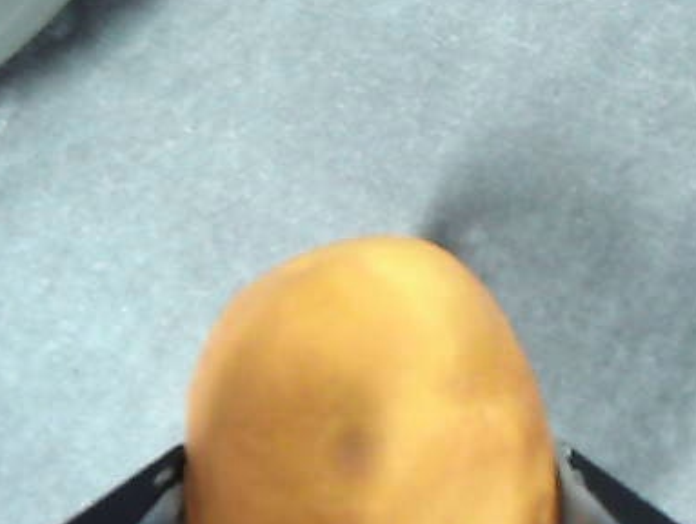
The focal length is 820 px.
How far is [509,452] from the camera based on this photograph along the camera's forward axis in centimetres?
10.8

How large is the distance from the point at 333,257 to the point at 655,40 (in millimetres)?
113

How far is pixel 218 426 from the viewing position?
0.112m

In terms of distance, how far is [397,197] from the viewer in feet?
0.673

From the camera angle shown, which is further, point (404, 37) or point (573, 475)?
point (404, 37)

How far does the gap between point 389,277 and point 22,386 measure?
0.146 meters

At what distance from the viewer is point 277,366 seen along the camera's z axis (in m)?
0.110

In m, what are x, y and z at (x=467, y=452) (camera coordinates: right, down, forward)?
(0.015, 0.024, 0.104)

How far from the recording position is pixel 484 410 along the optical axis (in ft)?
0.354

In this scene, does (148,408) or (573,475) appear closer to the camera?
(573,475)

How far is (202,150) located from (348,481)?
135 millimetres

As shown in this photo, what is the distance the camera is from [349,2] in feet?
0.685

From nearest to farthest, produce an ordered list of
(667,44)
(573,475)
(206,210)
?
(573,475) → (667,44) → (206,210)

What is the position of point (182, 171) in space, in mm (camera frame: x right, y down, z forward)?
(-43, -23, 217)

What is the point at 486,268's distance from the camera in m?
0.200

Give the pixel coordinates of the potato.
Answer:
(367, 477)

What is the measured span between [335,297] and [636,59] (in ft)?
0.386

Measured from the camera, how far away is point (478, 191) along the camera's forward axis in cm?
20.1
